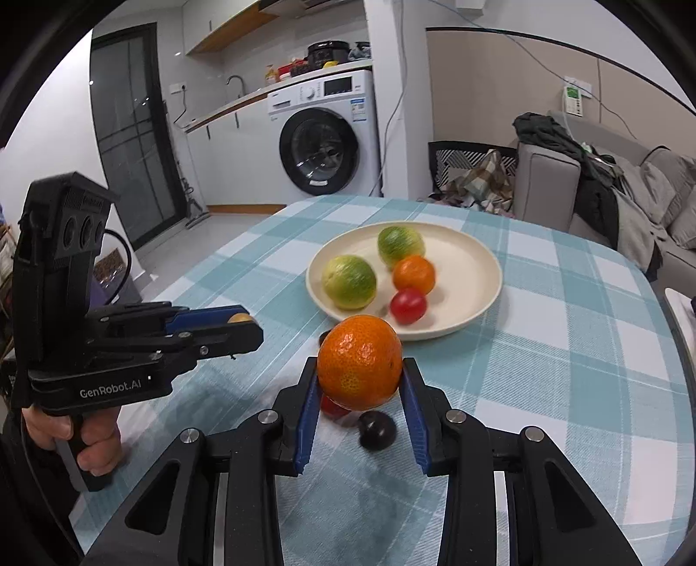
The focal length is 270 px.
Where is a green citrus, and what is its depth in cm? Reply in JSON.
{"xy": [349, 280], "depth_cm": 22.7}
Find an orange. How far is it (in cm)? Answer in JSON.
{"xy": [359, 364], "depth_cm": 10.4}
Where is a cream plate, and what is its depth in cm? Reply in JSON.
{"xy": [470, 276], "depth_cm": 27.2}
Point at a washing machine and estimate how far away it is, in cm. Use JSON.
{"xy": [322, 120], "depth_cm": 107.7}
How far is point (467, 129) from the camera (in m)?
1.56
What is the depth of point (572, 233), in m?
0.71
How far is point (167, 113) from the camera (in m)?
1.41
